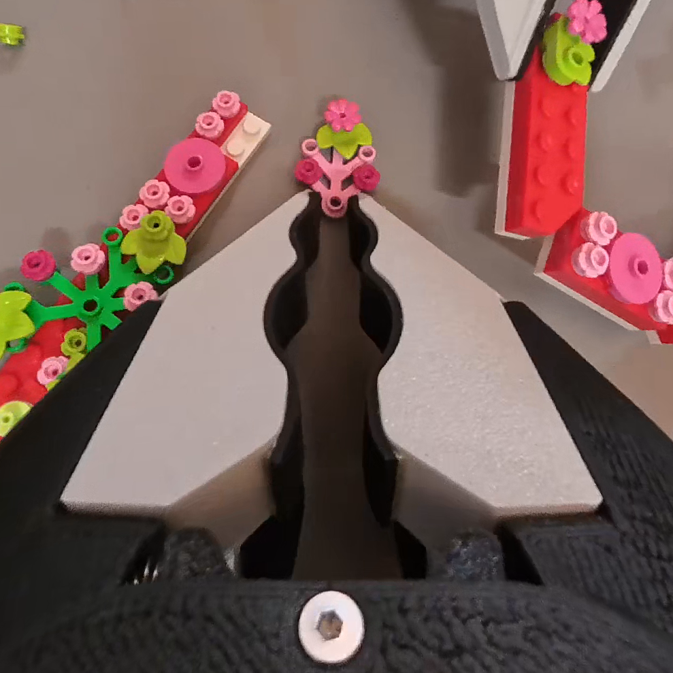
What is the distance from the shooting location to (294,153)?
152 mm

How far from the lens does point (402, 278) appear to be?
0.330 feet

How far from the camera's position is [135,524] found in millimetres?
68

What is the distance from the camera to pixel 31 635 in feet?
0.18

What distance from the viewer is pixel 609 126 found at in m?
0.16

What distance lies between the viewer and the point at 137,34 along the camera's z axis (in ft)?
0.50

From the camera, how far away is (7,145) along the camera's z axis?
0.473 feet

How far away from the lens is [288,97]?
154mm
